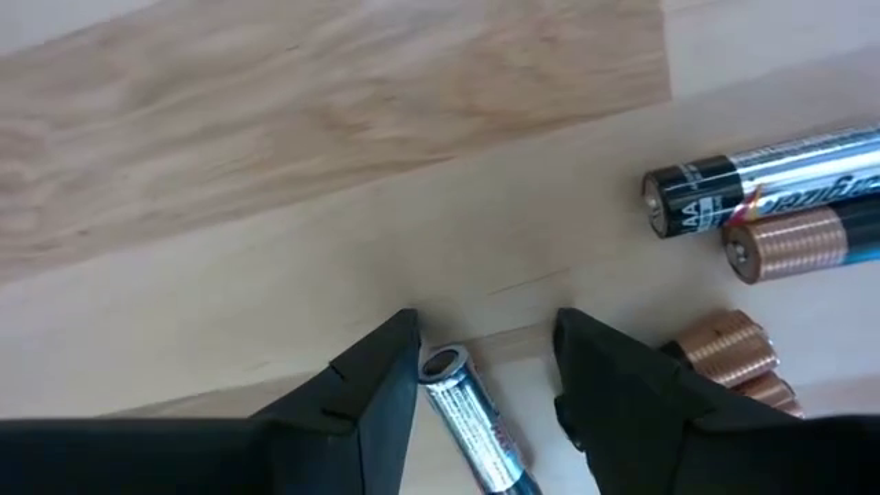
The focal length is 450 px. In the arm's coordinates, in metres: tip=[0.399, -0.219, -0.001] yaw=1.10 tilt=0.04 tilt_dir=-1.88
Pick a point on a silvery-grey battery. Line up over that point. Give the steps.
Silvery-grey battery: at (466, 414)
Going straight down, the gripper lands at: (485, 330)
Error right in the picture ≈ -0.005 m
Error up in the picture ≈ -0.015 m
Picture right, in the arm's axes = (cos(yaw), sin(yaw)) = (cos(1.10), sin(1.10)) = (0.454, 0.891)
Picture up, in the arm's axes = (-sin(yaw), cos(yaw)) = (-0.891, 0.454)
Move = error right * picture right + error up * picture up = -0.005 * (0.454, 0.891) + (-0.015) * (-0.891, 0.454) = (0.011, -0.011) m
Target = tip + move = (0.399, -0.219) + (0.011, -0.011) = (0.410, -0.230) m
Length of the move = sqrt(0.011^2 + (-0.011)^2) = 0.016 m
Lined up before moving (within 0.02 m)? 0.016 < 0.02, so yes
